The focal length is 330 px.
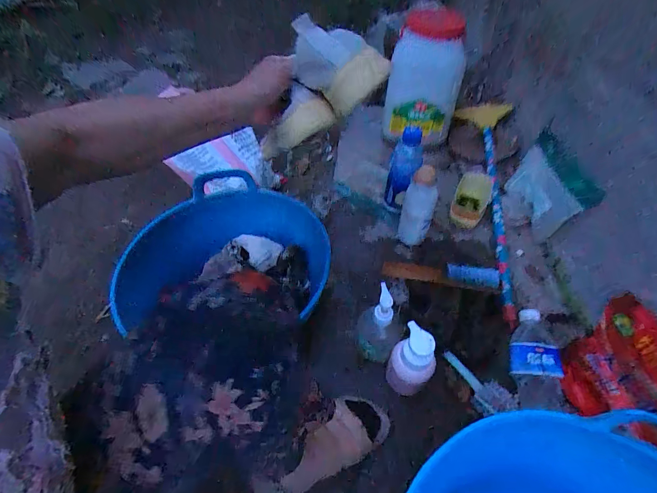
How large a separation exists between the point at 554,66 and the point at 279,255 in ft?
2.65

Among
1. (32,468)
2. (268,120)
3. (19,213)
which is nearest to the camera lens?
(32,468)

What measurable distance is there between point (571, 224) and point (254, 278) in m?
0.70

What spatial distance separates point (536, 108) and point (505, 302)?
56.5cm

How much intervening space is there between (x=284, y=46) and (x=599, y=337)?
69.5 cm

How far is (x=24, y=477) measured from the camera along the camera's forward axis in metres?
0.17

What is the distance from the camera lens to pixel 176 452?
0.24m

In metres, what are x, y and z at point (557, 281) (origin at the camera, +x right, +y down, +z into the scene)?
(0.477, 0.073, 0.694)

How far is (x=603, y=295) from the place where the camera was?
59.7 centimetres

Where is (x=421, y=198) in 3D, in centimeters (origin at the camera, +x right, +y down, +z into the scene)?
(19.6, -10.1, 70.0)

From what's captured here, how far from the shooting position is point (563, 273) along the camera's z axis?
691 millimetres

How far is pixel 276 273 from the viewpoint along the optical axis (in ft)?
2.44

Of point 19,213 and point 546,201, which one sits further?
point 546,201

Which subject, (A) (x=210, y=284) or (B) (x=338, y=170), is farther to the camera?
(B) (x=338, y=170)

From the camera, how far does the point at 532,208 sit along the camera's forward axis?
77.7 centimetres

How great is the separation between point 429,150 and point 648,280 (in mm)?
642

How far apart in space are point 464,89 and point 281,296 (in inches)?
34.09

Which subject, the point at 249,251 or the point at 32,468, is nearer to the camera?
the point at 32,468

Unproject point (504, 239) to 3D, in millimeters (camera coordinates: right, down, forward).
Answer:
(401, -17, 759)

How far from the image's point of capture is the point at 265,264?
29.42 inches

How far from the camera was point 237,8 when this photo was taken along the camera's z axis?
34.9cm

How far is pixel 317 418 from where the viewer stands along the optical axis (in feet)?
1.33

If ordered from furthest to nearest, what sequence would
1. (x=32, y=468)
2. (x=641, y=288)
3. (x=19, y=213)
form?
(x=641, y=288) > (x=19, y=213) > (x=32, y=468)
